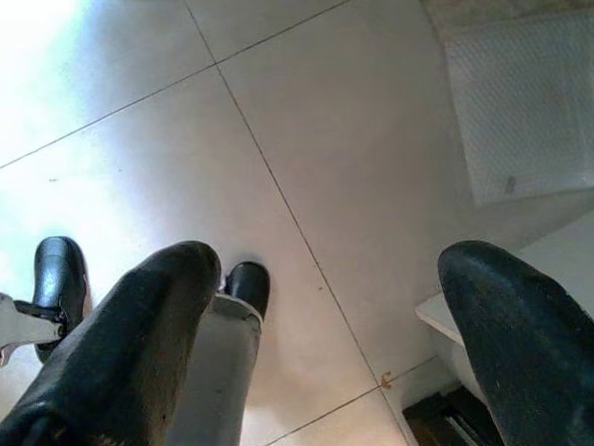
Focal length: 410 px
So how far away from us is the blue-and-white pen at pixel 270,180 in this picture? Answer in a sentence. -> This image doesn't seem to have a blue-and-white pen in it.
